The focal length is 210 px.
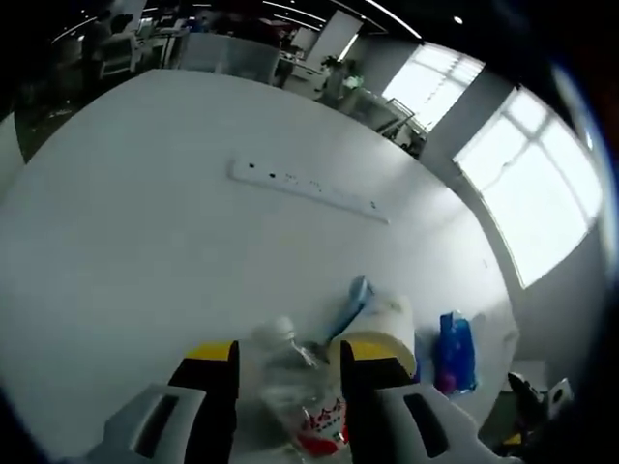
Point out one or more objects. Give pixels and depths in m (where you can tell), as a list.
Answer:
- white table [126,251]: 0.151 m
- clear plastic bottle [302,401]
- white power strip [309,187]: 0.298 m

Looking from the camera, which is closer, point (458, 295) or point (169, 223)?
point (169, 223)

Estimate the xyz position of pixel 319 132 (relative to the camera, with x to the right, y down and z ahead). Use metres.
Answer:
(0.044, -0.259, 0.424)

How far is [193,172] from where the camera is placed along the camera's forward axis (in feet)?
0.764

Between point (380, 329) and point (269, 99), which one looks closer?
point (380, 329)

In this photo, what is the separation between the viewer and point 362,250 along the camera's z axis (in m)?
0.271

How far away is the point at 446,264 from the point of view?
357 mm

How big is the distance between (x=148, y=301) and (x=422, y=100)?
353.7 cm

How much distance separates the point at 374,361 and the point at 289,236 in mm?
178

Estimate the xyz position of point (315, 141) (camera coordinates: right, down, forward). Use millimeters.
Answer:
(31, -215, 389)

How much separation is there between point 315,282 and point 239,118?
0.349 metres

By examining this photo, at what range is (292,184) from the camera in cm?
28.8

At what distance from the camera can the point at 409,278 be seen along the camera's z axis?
0.926 feet

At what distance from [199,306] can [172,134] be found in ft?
0.927

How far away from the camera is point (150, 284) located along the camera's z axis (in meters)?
0.149

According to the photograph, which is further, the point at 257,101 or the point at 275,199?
the point at 257,101

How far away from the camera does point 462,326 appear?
0.214 m

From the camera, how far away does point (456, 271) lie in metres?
0.366
